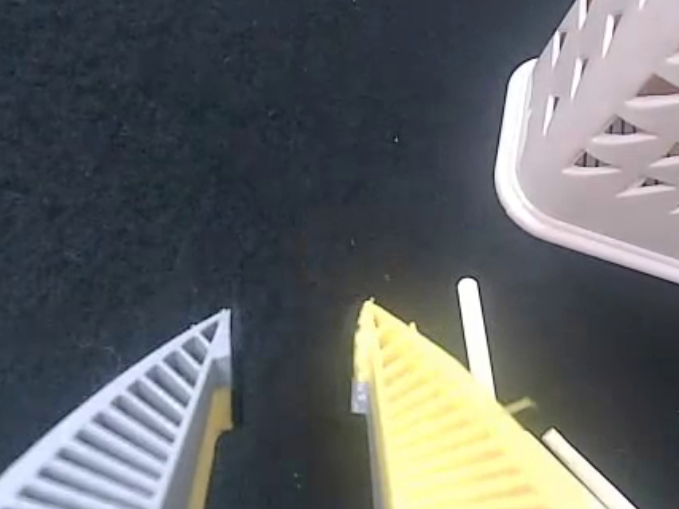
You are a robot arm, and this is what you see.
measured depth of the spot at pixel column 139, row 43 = 22 cm.
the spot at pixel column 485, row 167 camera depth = 22 cm.
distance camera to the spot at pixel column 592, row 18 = 20 cm.
